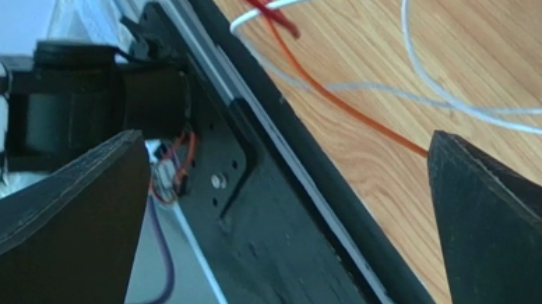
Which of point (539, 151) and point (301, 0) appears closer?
point (539, 151)

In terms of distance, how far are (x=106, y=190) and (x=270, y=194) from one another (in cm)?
30.1

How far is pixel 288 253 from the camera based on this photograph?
40.6 cm

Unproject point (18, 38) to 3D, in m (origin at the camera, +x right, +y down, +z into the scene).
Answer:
(-0.310, -0.141, 0.737)

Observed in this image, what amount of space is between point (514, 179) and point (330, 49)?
26.3 centimetres

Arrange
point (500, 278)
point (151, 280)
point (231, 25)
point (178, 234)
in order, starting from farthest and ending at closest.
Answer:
1. point (151, 280)
2. point (178, 234)
3. point (231, 25)
4. point (500, 278)

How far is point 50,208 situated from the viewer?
0.10 metres

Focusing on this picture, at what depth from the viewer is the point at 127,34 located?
0.56 meters

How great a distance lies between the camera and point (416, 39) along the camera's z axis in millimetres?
309

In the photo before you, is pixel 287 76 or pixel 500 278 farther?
pixel 287 76

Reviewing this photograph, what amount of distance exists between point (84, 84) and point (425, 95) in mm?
223

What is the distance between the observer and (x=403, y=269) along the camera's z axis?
1.117ft

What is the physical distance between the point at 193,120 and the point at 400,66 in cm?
20.4

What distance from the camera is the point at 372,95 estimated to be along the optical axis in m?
0.34

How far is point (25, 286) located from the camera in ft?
0.28

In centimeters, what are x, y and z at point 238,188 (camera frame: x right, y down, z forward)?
(-2.3, 2.5, 44.0)

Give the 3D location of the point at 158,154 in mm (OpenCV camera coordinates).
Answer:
(-96, 0, 524)

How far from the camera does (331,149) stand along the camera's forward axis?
368 millimetres

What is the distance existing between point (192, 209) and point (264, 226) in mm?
91

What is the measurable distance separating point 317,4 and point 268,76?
0.07 m

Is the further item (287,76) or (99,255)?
(287,76)

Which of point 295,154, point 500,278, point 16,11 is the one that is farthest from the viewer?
point 16,11

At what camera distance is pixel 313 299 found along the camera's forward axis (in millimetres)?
390
